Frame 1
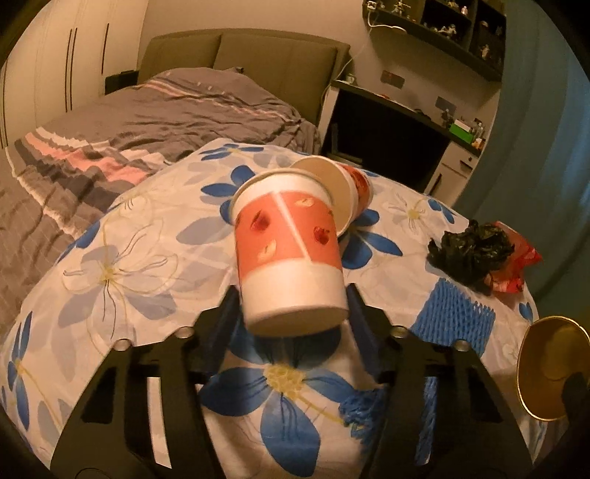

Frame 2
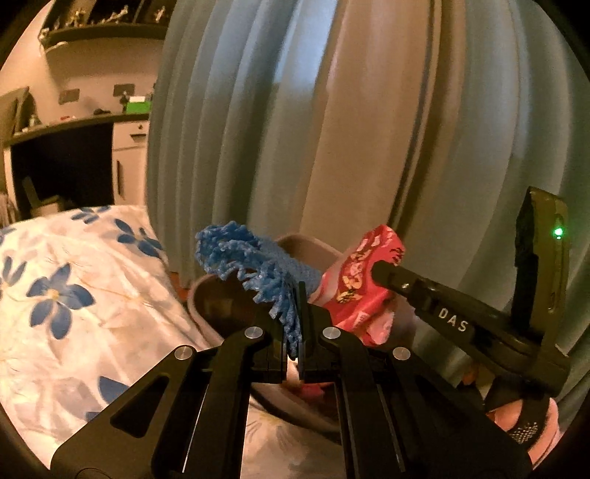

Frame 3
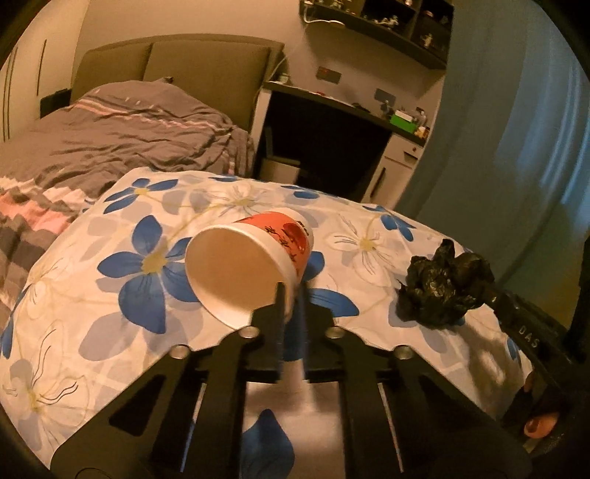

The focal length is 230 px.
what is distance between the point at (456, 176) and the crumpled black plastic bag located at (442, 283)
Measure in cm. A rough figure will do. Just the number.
93

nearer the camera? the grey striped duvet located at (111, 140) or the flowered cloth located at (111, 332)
flowered cloth

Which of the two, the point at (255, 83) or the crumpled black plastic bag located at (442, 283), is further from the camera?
point at (255, 83)

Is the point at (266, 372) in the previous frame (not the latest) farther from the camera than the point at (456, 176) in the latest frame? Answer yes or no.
No

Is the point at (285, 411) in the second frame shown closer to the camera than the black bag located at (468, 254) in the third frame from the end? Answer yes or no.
Yes

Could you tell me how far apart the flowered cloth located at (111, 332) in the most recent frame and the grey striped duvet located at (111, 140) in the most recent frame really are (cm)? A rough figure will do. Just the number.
90

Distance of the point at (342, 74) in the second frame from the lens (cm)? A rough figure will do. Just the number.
34

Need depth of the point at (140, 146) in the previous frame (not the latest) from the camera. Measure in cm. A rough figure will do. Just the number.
94

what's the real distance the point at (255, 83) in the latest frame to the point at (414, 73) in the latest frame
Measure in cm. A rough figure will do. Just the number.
122

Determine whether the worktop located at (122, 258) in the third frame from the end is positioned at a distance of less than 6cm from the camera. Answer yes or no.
No

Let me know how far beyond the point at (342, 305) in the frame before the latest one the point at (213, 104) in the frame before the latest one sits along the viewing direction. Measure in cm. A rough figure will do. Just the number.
36

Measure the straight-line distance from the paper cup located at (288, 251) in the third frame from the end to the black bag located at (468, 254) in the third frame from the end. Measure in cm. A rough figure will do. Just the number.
20

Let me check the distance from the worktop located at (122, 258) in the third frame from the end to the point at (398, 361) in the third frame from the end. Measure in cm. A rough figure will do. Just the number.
18

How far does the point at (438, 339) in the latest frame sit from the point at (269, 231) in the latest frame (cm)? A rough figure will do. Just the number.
18

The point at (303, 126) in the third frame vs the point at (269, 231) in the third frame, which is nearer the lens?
point at (269, 231) in the third frame

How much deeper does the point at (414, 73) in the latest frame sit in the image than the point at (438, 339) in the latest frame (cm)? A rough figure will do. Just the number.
105

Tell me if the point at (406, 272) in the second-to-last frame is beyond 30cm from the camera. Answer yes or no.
No

